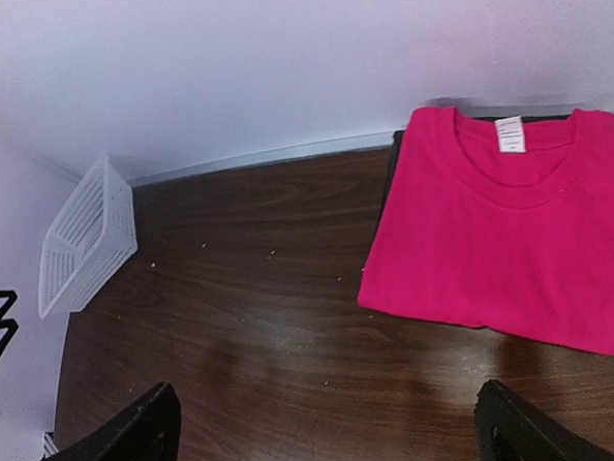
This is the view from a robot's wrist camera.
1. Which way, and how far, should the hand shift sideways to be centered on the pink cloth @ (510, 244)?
0.159 meters right
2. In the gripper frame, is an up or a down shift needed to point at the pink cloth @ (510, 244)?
down
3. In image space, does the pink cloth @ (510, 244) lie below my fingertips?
no
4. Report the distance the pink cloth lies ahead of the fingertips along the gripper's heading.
~0.181 meters
